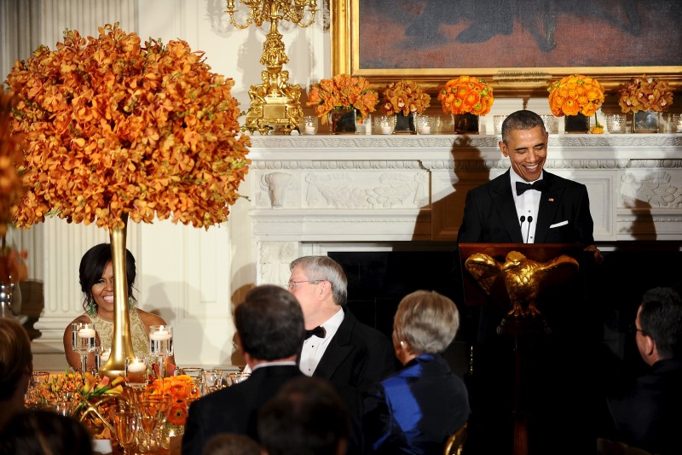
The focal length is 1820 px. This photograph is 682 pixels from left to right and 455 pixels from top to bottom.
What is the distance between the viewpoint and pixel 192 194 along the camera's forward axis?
5.81 metres

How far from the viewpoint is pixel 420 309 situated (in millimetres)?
5855

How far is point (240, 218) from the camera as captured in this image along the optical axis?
11.2 meters

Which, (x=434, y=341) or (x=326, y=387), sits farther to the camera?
(x=434, y=341)

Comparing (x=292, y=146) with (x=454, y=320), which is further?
(x=292, y=146)

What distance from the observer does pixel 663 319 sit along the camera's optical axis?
5.89 meters

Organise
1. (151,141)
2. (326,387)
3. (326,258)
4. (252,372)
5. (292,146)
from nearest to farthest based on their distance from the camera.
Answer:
1. (326,387)
2. (252,372)
3. (151,141)
4. (326,258)
5. (292,146)

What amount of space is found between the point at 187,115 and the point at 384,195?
473 cm

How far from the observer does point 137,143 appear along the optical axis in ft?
18.6

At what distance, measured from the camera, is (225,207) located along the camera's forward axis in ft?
20.5

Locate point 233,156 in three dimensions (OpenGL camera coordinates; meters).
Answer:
(-0.36, 0.23, -6.02)

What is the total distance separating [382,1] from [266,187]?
1.40m

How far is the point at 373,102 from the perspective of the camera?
10227mm

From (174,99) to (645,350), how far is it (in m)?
1.74

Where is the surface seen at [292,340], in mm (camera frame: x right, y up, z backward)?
(-123, -287, -4645)

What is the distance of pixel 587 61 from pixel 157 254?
2.86m

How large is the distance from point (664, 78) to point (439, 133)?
138cm

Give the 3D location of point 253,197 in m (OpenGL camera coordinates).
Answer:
(-0.51, 0.17, -10.65)

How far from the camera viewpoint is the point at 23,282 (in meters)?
11.7

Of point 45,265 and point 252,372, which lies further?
point 45,265

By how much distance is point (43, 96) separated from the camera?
5.77 metres

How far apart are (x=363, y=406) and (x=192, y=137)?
0.99 meters

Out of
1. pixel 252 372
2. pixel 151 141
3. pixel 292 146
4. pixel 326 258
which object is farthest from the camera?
pixel 292 146
